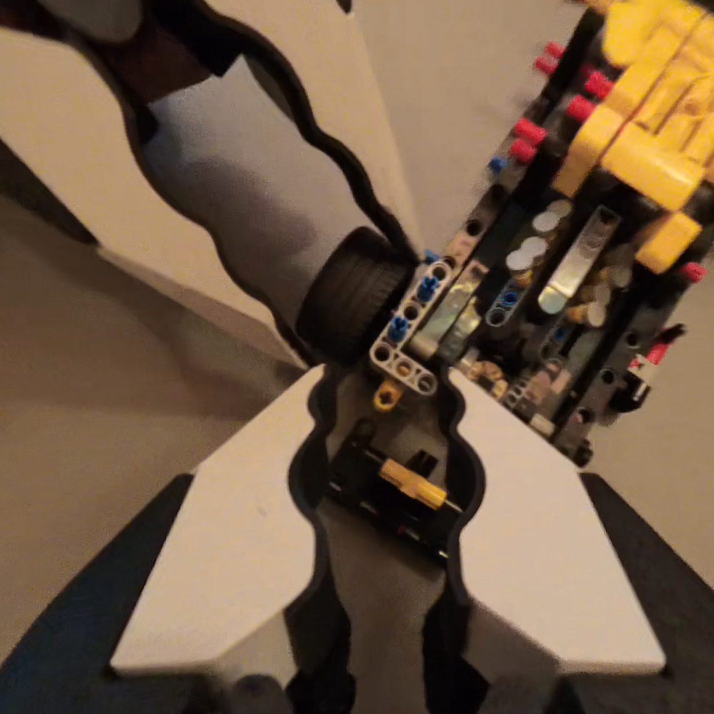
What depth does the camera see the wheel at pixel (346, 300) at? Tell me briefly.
0.16 metres, roughly.

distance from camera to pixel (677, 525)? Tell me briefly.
Looks like 0.17 metres.

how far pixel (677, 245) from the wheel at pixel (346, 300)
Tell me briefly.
They're about 0.09 metres apart.

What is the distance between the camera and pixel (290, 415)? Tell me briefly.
About 0.11 metres from the camera.

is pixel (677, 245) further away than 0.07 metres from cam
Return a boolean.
true

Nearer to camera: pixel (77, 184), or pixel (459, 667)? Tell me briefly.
Pixel (77, 184), I think.

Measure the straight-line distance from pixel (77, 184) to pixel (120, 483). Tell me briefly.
The distance is about 0.11 metres.

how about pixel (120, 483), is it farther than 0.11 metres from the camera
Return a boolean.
true

